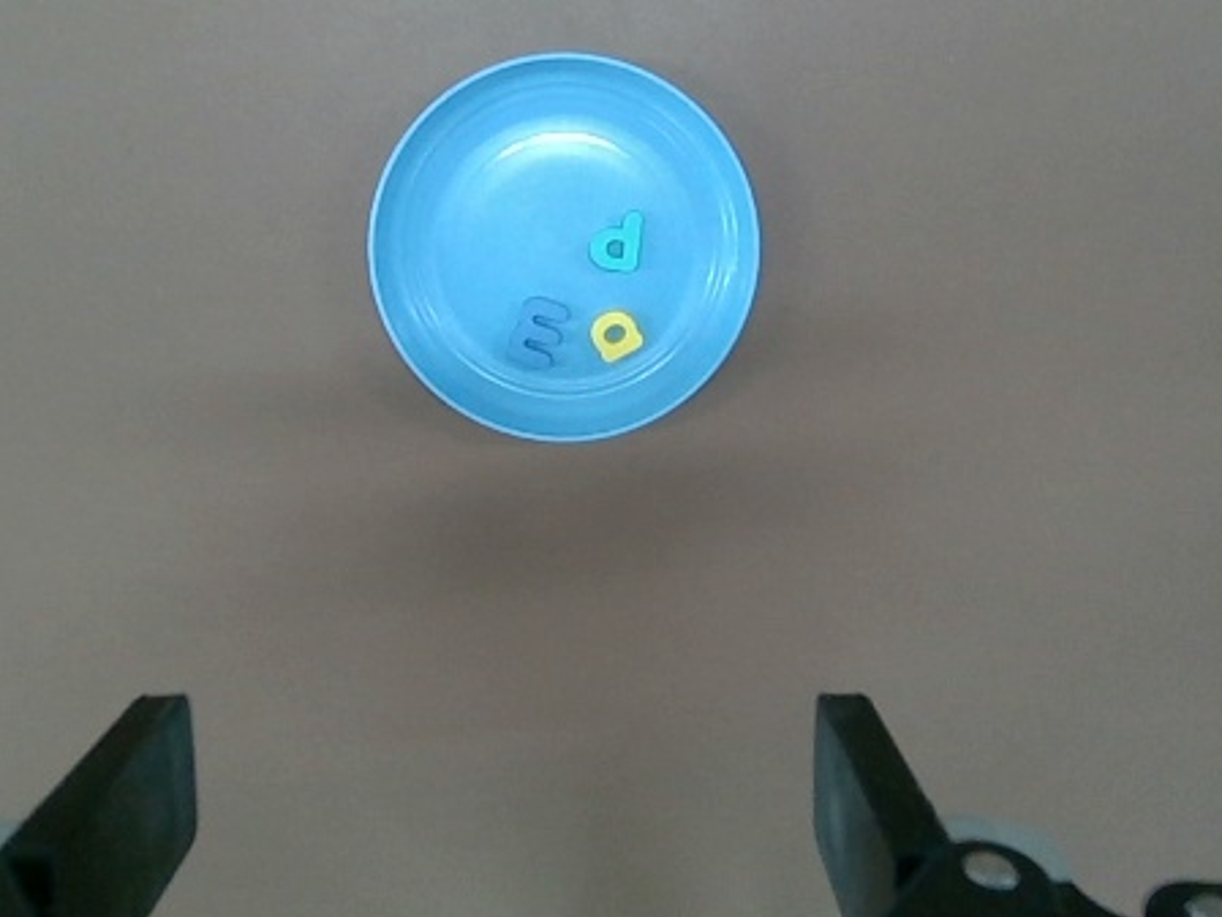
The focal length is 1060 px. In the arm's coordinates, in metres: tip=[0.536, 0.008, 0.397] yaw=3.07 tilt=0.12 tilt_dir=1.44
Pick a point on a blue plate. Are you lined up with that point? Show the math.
Blue plate: pixel (483, 199)
Where the gripper would land: (559, 281)
Gap right in the picture ≈ -0.039 m
Gap up in the picture ≈ 0.043 m
Picture right, in the arm's axes = (cos(yaw), sin(yaw)) = (cos(3.07), sin(3.07)) = (-0.997, 0.072)
Picture up, in the arm's axes = (-sin(yaw), cos(yaw)) = (-0.072, -0.997)
Move = gap right * picture right + gap up * picture up = -0.039 * (-0.997, 0.072) + 0.043 * (-0.072, -0.997) = (0.036, -0.046) m
Goal = tip + move = (0.536, 0.008) + (0.036, -0.046) = (0.572, -0.038) m
Distance to move = sqrt(0.036^2 + (-0.046)^2) = 0.058 m
Lined up (within 0.02 m)? 0.058 >= 0.02, so no
